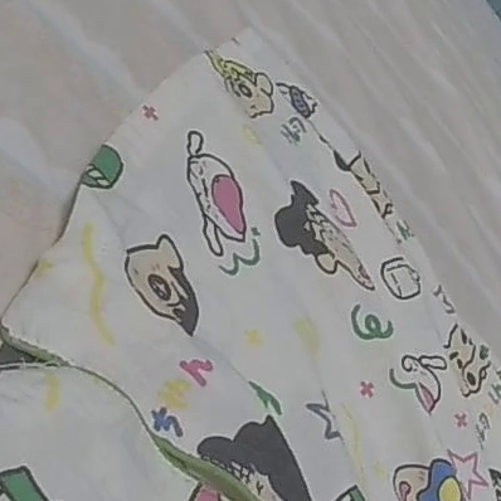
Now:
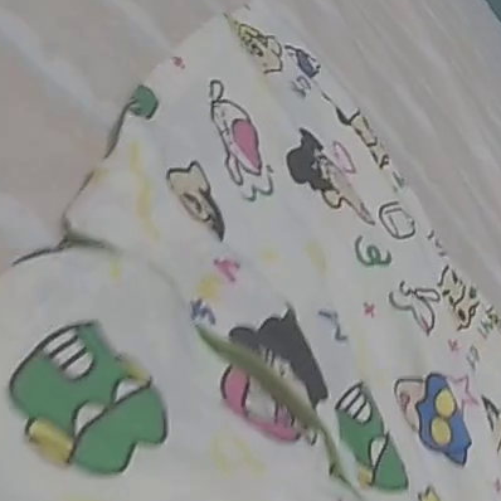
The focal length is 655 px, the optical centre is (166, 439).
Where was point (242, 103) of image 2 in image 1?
[224, 157]
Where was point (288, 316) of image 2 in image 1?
[269, 420]
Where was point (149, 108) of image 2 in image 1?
[110, 176]
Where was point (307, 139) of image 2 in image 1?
[299, 193]
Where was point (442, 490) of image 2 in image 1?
out of view
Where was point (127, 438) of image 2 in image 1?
out of view
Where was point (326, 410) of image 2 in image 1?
out of view
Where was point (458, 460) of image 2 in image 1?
out of view
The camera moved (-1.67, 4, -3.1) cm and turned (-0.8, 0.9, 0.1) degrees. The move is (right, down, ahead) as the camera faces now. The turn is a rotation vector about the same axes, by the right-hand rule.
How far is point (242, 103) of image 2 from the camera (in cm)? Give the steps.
In image 1: (224, 157)
Lens distortion: too large to triangulate
Depth by eye ~ 30.6 cm
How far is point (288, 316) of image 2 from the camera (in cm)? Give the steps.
In image 1: (269, 420)
Lens distortion: small
Corrected for the turn = (269, 420) rotated by (0.8, -0.9, -0.1) degrees = (258, 411)
Disparity in y = 411 - 316 = 95 px
Pixels from centre = 411 - 439 = -28 px
Depth = (focal length * move down - pixels from centre * move ahead) / disparity = (655 * 4 - (-28) * (-3.1)) / 95 = (2620 - 86.8) / 95 = 2533.2 / 95 = 26.7 cm
